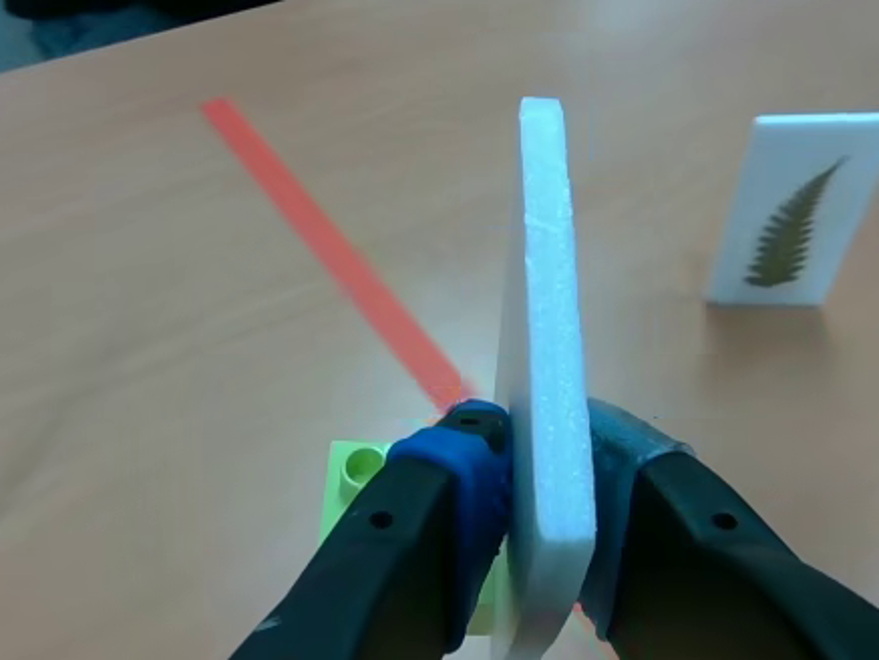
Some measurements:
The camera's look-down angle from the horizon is 49 deg.
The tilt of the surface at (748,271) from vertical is 11 deg.
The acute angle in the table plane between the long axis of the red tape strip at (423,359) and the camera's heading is 35 deg.
